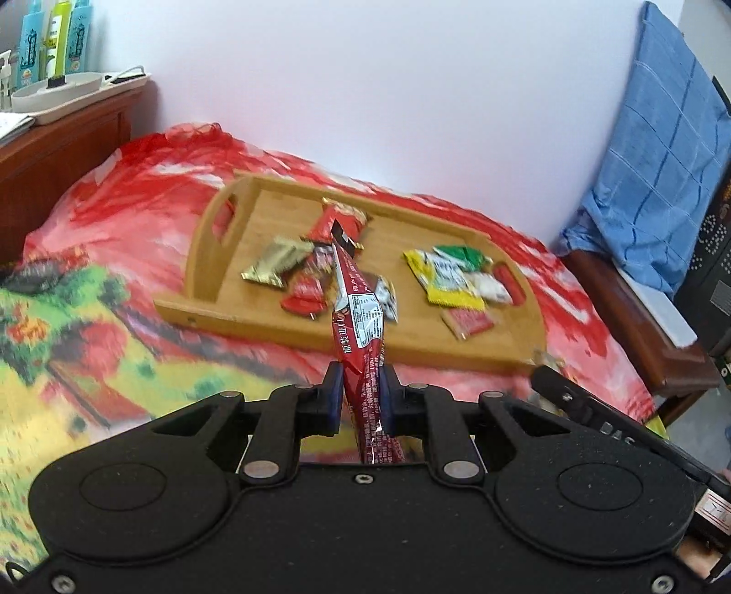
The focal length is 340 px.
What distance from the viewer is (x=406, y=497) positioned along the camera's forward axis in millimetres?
53

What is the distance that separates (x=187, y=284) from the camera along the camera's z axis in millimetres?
236

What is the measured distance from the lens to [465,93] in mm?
538

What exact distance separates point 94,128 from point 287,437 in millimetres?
554

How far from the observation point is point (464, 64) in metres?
0.501

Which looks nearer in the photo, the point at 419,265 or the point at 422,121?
the point at 419,265

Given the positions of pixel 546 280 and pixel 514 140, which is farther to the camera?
pixel 514 140

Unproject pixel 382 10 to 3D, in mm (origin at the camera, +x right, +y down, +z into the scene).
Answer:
(33, -474, 440)

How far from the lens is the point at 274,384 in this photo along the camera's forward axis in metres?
0.231

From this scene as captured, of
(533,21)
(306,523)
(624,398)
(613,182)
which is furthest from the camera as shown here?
(613,182)

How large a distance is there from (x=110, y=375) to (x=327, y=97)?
1.815 feet

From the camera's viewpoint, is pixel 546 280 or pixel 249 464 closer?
pixel 249 464

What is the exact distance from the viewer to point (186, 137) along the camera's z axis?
52.2 cm

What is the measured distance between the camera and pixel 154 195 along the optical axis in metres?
0.366

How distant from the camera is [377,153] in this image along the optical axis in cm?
61.7

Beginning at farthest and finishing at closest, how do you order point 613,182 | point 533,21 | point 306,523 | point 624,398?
point 613,182, point 533,21, point 624,398, point 306,523

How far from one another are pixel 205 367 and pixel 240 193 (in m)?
0.216

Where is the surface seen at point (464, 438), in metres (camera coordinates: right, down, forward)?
(0.023, 0.035, 0.071)

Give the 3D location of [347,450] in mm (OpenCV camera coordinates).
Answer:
(-11, 110, 212)

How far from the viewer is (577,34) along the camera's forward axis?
42.6cm

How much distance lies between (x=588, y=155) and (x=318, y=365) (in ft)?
2.382

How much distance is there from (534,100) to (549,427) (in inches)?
26.51
